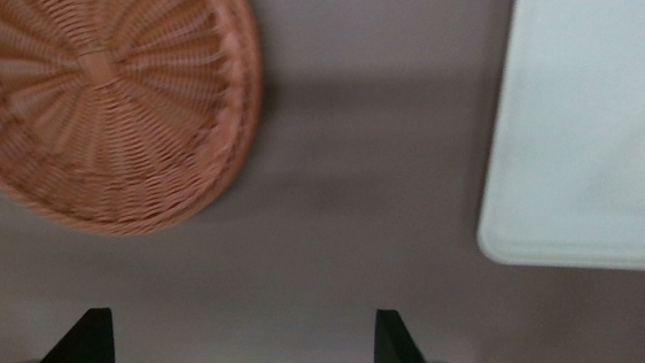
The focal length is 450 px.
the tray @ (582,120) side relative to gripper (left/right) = right
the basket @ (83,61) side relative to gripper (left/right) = left
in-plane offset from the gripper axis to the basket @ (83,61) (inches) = left by 6.3, up by 4.3
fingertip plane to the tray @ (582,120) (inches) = 8.7
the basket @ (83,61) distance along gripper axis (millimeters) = 248
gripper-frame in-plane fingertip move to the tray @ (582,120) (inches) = right by 10.5, up by 2.4
